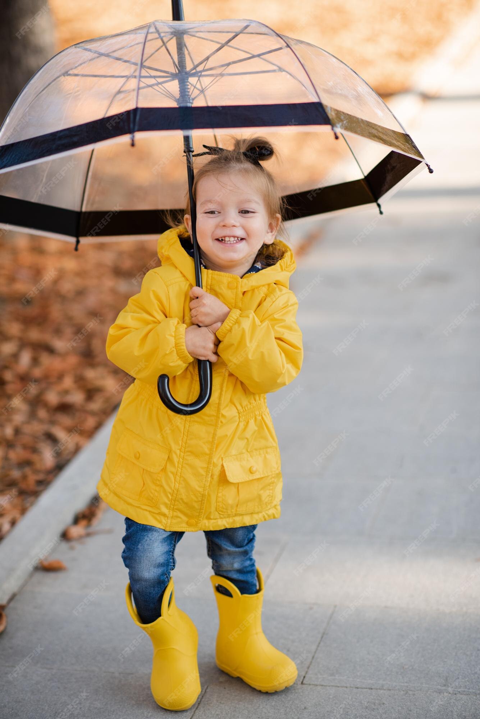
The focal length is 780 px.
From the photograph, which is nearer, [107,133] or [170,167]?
[107,133]

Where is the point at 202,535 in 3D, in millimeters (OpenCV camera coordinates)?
(-185, 874, 3891)

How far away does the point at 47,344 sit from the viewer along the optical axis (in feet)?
20.2

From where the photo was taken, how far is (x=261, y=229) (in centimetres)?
259

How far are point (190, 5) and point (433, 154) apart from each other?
36.8 ft

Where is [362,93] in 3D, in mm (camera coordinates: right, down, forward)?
(406, -880, 2594)

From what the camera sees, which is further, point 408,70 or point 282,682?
point 408,70

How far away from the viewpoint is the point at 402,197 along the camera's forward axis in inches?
374

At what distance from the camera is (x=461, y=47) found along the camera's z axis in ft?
53.6

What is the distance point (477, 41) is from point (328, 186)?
51.9 feet

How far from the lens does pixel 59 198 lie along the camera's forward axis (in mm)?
3158

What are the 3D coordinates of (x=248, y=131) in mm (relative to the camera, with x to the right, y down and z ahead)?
(24, -656, 2260)

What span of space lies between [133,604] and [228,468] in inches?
34.8

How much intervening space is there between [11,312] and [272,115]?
15.9 feet

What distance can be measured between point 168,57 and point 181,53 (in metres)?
0.04

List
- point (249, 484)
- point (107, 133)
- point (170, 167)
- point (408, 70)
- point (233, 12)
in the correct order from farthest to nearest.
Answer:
point (233, 12) → point (408, 70) → point (170, 167) → point (249, 484) → point (107, 133)

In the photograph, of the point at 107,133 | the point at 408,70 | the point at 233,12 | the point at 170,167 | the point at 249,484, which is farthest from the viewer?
the point at 233,12

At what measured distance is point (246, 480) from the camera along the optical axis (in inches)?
102

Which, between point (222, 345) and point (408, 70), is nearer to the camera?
point (222, 345)

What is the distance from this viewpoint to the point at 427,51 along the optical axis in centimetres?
1681

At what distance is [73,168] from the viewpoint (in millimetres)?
3197

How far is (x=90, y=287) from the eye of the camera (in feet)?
24.1

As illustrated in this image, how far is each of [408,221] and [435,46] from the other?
1027 cm
